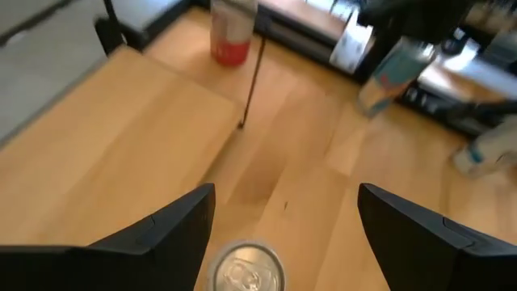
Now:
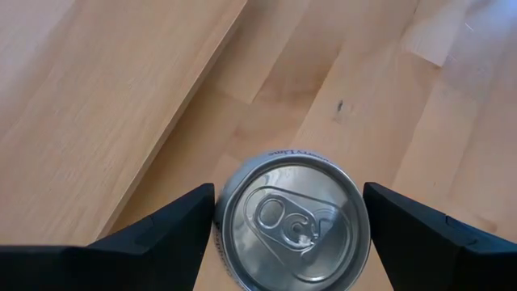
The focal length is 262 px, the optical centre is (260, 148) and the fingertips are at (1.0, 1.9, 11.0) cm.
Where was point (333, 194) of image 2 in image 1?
[269, 264]
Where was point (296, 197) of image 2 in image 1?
[250, 264]
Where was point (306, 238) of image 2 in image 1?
[253, 287]
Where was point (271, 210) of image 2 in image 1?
[236, 271]
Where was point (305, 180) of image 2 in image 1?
[255, 256]
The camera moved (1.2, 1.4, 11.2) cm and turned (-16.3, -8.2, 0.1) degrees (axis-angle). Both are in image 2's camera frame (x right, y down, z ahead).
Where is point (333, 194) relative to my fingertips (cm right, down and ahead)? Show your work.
Match in image 1: (269, 264)
Lens distortion: small, but the shift is too small to rely on once the turn is undone
Depth by eye ≈ 9.8 cm
Right of the camera = (x − centre x) × depth ÷ focal length = (333 − 260) × 9.8 ÷ 262 = 2.7 cm
Down from the camera = (y − centre y) × depth ÷ focal length = (194 − 148) × 9.8 ÷ 262 = 1.7 cm
From the fingertips = (right, down, depth) − fingertips = (2.7, 1.7, 9.8) − (1.0, 1.9, 11.0) = (1.7, -0.2, -1.2) cm
Would the fingertips close on that exact spot? yes
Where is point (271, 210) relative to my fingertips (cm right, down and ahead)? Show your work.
Match in image 1: (236, 271)
Lens distortion: small, but the shift is too small to rely on once the turn is undone
Depth by eye ≈ 9.6 cm
Right of the camera = (x − centre x) × depth ÷ focal length = (271 − 260) × 9.6 ÷ 262 = 0.4 cm
Down from the camera = (y − centre y) × depth ÷ focal length = (210 − 148) × 9.6 ÷ 262 = 2.3 cm
From the fingertips = (right, down, depth) − fingertips = (0.4, 2.3, 9.6) − (1.0, 1.9, 11.0) = (-0.6, 0.4, -1.4) cm
Would the fingertips close on that exact spot? yes
